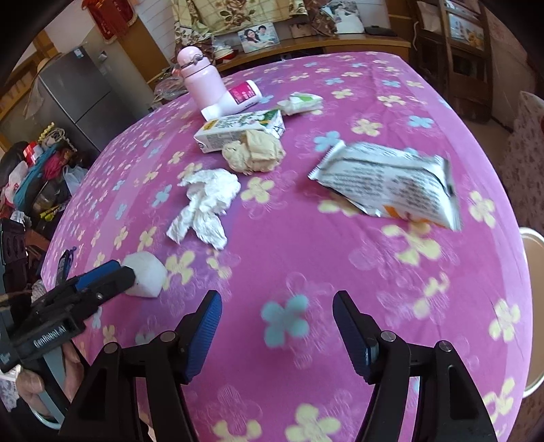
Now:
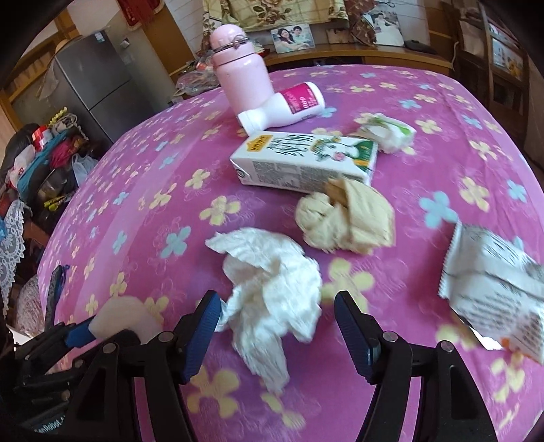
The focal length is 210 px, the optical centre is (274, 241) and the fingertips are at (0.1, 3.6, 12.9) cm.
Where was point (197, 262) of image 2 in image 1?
[174, 201]
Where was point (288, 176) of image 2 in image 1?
[226, 140]
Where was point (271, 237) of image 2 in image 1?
[212, 169]
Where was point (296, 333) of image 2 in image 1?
[221, 203]
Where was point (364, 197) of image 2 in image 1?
[257, 136]
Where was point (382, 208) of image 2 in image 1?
[269, 140]
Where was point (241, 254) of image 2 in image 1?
[195, 180]
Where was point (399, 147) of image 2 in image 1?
[299, 110]
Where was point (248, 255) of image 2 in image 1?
[199, 179]
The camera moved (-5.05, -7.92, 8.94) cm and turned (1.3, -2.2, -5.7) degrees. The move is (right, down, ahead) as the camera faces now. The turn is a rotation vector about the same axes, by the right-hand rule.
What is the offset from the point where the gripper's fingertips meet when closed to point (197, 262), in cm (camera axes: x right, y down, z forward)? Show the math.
Match in image 1: (174, 201)
Lens distortion: too large to triangulate
Depth: about 17.3 cm
Right of the camera: about -6.7 cm
Down from the camera: about 1.8 cm
From the fingertips = (right, down, depth) - fingertips = (-6.7, 1.8, 17.3) - (0.1, 3.6, 12.9) = (-6.8, -1.8, 4.4) cm
Is that point where the fingertips would close? no
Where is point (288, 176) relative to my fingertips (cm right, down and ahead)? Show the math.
Match in image 1: (226, 140)
Lens distortion: too large to triangulate
Depth: about 16.2 cm
Right of the camera: about 1.1 cm
Down from the camera: about -5.2 cm
From the fingertips = (right, down, depth) - fingertips = (1.1, -5.2, 16.2) - (0.1, 3.6, 12.9) = (1.0, -8.8, 3.3) cm
Is that point where the fingertips would close? no
